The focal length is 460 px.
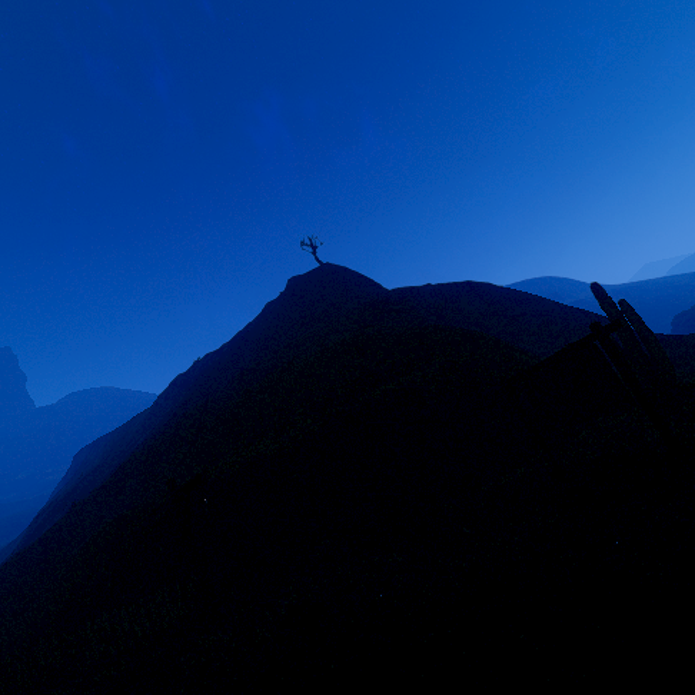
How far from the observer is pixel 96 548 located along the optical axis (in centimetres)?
1531

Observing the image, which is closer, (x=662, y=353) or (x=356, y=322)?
(x=662, y=353)

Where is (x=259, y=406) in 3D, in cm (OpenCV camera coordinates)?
(-367, 243, 1866)

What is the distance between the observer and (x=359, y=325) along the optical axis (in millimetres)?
26040

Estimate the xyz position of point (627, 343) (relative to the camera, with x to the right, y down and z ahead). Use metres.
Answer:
(9.11, -0.14, 15.94)

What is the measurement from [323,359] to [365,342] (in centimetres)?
186

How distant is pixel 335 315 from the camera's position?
3377 centimetres

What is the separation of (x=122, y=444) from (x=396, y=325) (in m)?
42.3

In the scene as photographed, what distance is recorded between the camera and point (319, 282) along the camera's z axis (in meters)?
42.1

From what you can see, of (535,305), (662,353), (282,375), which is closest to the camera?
(662,353)

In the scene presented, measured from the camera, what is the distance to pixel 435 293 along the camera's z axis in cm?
3522

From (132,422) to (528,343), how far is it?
51561mm

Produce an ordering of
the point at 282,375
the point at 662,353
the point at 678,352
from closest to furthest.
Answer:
the point at 662,353 → the point at 282,375 → the point at 678,352

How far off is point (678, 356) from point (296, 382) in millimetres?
19433

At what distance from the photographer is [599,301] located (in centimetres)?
1638

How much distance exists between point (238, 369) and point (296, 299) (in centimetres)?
941

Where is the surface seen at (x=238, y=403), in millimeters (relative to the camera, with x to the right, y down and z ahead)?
(-5060, 2571, 20640)

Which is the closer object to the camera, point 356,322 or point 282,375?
point 282,375

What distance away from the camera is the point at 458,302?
35.3 meters

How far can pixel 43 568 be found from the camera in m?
20.8

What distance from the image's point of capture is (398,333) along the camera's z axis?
63.3 feet

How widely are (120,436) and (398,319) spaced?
160 feet
